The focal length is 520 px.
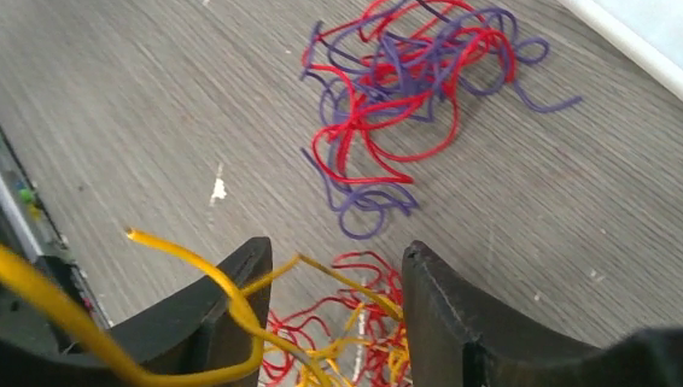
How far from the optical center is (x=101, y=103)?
1.099ft

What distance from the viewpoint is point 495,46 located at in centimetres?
23.0

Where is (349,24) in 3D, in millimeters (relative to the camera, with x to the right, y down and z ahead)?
(4, -85, 262)

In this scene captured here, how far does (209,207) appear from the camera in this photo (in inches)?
11.03

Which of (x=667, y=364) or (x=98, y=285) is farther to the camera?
(x=98, y=285)

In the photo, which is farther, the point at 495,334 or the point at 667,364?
the point at 495,334

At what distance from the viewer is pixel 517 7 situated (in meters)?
0.233

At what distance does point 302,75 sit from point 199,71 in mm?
70

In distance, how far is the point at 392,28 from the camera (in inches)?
10.02

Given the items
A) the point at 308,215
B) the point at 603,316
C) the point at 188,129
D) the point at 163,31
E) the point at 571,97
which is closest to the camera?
the point at 603,316

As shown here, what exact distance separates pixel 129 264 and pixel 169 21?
152mm

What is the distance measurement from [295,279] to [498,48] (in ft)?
0.462

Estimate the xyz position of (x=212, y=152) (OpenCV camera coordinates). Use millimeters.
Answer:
(-71, -23, 287)

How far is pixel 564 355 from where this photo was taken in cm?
6.8

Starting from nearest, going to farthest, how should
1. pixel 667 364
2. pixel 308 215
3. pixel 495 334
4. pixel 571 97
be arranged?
pixel 667 364 → pixel 495 334 → pixel 571 97 → pixel 308 215

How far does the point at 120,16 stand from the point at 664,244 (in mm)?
337

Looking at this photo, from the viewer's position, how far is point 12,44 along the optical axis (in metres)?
0.392

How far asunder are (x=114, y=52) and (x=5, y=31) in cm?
12.9

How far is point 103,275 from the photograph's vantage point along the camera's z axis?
0.302m

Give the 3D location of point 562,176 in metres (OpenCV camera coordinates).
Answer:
(0.089, -0.007, 0.210)

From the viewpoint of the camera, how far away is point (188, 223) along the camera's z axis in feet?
0.931

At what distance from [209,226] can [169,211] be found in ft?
0.099

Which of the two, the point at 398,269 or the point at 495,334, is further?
the point at 398,269
